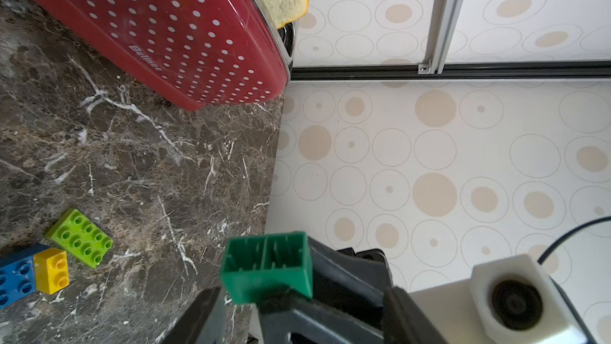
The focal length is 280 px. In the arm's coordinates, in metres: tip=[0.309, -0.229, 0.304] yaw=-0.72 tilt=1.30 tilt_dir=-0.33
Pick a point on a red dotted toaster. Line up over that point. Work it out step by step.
Red dotted toaster: pixel (145, 19)
Spot straight below the gripper: (279, 297)
Error right in the picture ~ 0.128 m (as if seen from straight overhead; perspective puts the point's pixel left of the landing spot)
Error up in the picture ~ 0.139 m
Picture right, in the arm's axes = (cos(yaw), sin(yaw)) = (cos(-0.72), sin(-0.72)) = (0.752, -0.659)
Picture up, in the arm's axes = (-sin(yaw), cos(yaw)) = (0.659, 0.752)
Move = error right * picture right + error up * picture up = 0.128 * (0.752, -0.659) + 0.139 * (0.659, 0.752) = (0.188, 0.020) m
Goal = tip + move = (0.309, -0.229) + (0.188, 0.020) = (0.497, -0.209) m
Length of the move = sqrt(0.188**2 + 0.020**2) = 0.189 m
Already lined up (within 0.02 m)? 0.189 >= 0.02, so no
